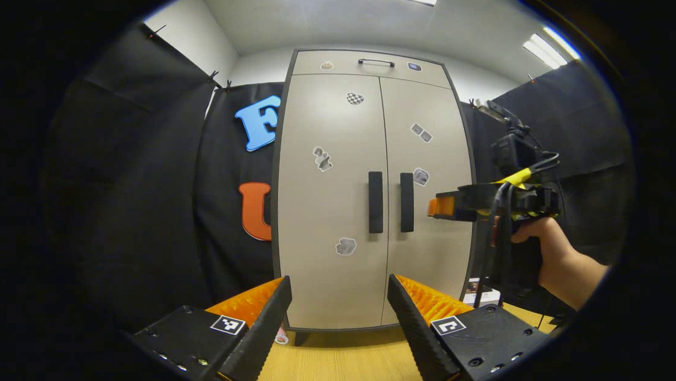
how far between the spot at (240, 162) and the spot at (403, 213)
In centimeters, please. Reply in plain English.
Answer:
The direct distance between the spot at (240, 162) and the spot at (403, 213) works out to 77.0 centimeters.
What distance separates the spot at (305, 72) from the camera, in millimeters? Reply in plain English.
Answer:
The z-distance from the camera to the spot at (305, 72) is 438 millimeters.
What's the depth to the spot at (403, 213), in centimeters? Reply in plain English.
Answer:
Along the camera's viewing axis, the spot at (403, 213) is 39.4 centimeters out.
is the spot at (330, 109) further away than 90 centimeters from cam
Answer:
no
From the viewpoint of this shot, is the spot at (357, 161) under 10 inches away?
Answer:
no
